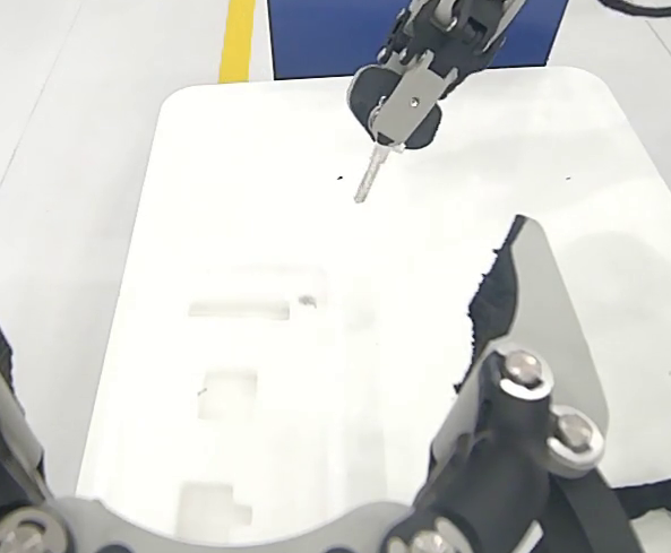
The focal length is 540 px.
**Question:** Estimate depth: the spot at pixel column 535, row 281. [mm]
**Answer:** 110 mm

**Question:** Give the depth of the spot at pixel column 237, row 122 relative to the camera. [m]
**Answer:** 0.702 m

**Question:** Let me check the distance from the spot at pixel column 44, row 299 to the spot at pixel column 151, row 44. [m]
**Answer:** 1.021 m

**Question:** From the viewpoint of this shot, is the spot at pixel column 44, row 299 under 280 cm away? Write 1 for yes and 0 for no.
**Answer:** 1

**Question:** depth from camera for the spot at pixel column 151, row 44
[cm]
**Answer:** 174.1 cm

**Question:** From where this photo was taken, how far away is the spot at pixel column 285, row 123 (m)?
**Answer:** 0.702 m

